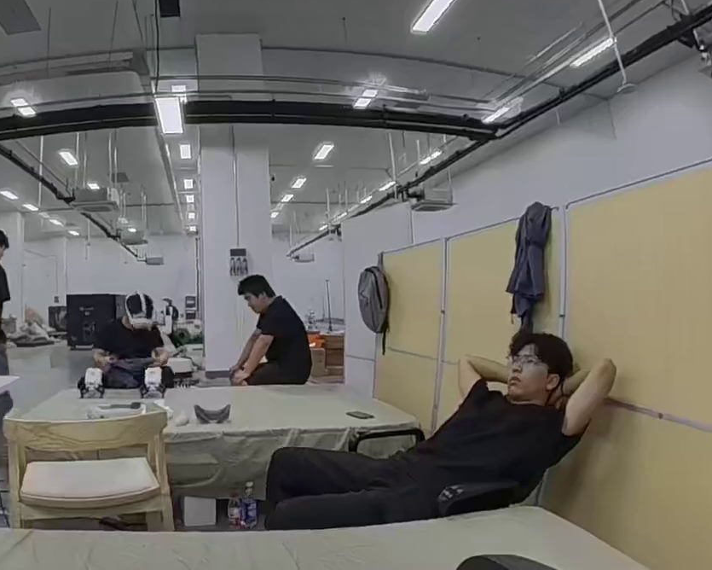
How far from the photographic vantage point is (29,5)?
15.785ft

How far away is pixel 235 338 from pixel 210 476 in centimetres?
488.1

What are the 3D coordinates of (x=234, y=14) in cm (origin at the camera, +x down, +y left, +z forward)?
(-400.0, 148.2, 634.5)

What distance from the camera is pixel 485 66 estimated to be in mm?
8321

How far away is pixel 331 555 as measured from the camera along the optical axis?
3.259ft

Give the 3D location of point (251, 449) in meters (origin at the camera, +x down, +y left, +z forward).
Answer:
(0.721, 0.431, 2.014)

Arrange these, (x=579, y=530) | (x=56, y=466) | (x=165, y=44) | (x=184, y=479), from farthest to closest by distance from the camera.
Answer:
(x=165, y=44) > (x=184, y=479) > (x=56, y=466) > (x=579, y=530)

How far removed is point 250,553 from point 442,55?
28.125 ft

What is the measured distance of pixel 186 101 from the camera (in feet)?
20.526

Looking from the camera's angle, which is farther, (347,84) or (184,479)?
(347,84)

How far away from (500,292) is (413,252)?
0.998 m

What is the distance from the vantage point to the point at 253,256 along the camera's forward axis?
22.363ft

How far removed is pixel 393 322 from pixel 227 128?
15.673 ft

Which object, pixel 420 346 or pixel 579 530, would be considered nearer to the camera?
pixel 579 530

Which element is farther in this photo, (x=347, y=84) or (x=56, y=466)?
(x=347, y=84)

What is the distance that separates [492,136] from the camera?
7561 mm

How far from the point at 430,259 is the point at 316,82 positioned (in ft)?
16.598

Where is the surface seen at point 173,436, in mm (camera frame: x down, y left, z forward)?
(661, 765, 1916)

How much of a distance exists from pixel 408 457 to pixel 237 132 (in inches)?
248.83

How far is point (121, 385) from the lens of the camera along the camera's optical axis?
279.6 centimetres

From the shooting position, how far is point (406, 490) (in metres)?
1.307

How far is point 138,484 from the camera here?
1.417 meters

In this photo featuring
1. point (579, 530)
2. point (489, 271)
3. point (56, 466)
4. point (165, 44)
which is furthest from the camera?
point (165, 44)
